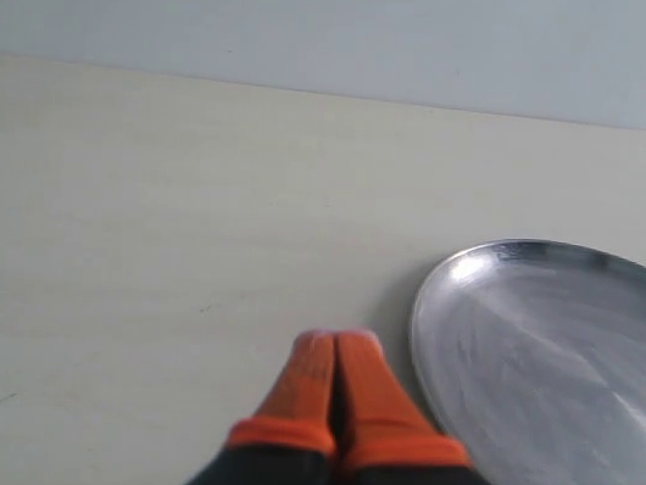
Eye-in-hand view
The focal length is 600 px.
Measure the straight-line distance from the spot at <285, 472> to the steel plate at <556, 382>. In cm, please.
About 33.3 cm, straight-line.
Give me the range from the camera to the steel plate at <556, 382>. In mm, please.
Depth: 366 mm.
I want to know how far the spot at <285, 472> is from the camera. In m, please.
0.072 m from the camera.
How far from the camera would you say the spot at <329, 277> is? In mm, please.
About 415 mm from the camera.
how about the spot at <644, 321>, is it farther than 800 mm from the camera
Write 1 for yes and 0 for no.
0
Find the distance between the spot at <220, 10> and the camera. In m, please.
I'd estimate 0.609 m.
